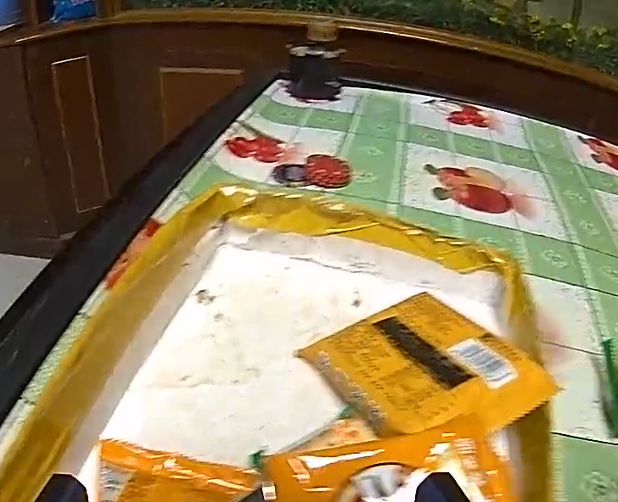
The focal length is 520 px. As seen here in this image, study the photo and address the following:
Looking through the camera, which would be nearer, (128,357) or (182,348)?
(128,357)

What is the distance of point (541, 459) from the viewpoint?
0.179 m

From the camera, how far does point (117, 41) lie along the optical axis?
1.267 meters

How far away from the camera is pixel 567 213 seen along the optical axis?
16.77 inches

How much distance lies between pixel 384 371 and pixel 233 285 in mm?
114

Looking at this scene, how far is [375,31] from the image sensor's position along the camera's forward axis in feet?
3.871

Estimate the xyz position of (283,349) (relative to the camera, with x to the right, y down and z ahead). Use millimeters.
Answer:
(-13, 49, 259)

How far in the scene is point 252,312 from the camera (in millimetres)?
278

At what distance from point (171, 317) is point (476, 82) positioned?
1.167 metres

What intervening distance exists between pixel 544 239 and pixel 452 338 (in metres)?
0.204

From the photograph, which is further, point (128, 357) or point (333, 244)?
point (333, 244)

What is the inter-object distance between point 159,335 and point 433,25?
1201mm

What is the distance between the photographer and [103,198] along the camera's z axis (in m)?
1.507

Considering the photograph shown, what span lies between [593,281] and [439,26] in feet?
3.450

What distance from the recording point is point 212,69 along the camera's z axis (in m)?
1.292

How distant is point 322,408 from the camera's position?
23.1cm

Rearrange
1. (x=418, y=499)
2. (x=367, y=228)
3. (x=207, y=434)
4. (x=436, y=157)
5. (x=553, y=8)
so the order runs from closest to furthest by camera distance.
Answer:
(x=418, y=499) < (x=207, y=434) < (x=367, y=228) < (x=436, y=157) < (x=553, y=8)

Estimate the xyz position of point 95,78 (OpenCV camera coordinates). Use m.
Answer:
(-0.568, -0.498, 1.311)

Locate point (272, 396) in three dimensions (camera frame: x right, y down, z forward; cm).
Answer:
(-1.6, 6.7, 23.5)

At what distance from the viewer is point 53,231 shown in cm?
146.0

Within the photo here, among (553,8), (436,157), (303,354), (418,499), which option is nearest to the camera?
(418,499)

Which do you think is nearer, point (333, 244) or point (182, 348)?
point (182, 348)

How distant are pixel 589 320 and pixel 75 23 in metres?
1.368
